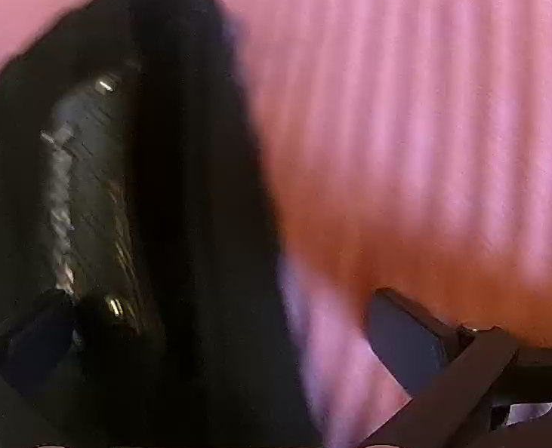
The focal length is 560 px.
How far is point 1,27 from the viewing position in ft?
1.519

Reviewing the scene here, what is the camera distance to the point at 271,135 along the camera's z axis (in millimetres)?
181

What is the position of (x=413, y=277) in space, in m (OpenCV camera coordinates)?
(0.034, 0.013, 0.136)

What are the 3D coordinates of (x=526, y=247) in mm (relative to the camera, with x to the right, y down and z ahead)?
(57, 6, 119)

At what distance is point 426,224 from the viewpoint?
0.138m

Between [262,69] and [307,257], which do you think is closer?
[307,257]

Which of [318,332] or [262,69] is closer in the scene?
[318,332]

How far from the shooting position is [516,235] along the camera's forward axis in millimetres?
122

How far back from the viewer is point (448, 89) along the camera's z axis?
145 millimetres

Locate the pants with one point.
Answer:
(140,191)

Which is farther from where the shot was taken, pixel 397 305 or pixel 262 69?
pixel 262 69

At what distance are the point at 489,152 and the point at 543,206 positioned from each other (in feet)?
0.067

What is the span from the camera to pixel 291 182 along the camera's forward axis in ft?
0.553

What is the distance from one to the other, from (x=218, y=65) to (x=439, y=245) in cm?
9.7

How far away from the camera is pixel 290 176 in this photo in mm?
170

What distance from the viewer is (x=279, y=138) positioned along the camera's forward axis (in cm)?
17.8

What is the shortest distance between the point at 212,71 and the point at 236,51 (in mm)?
26

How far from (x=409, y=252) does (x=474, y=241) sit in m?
0.017
